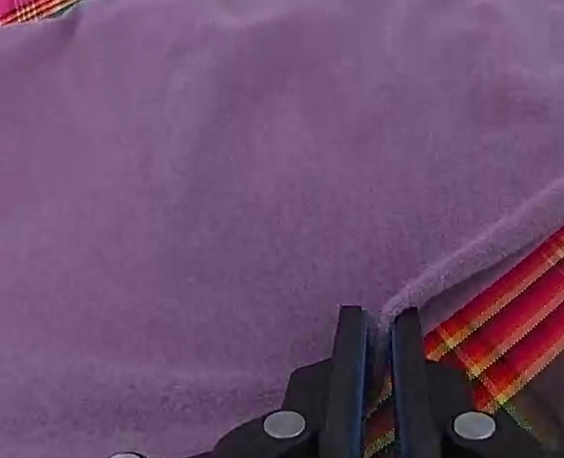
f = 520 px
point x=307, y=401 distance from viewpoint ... 9.3 cm
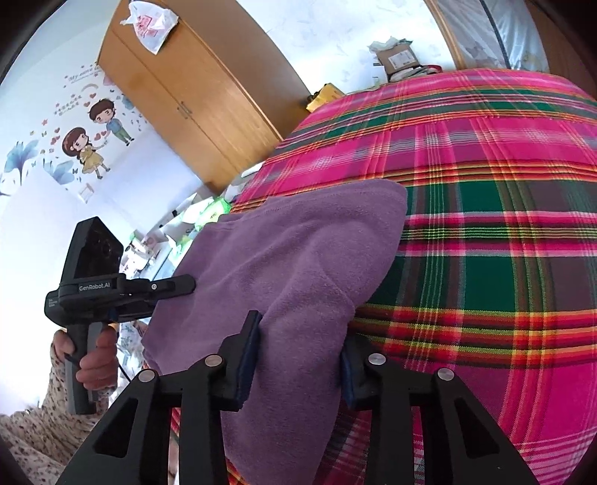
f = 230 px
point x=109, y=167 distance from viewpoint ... 102.5 cm
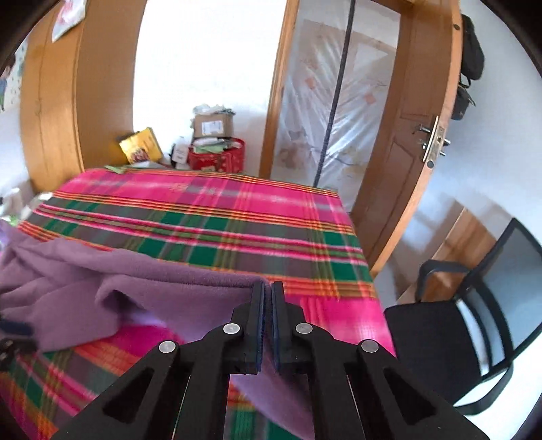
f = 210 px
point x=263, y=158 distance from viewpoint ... 130.3 cm
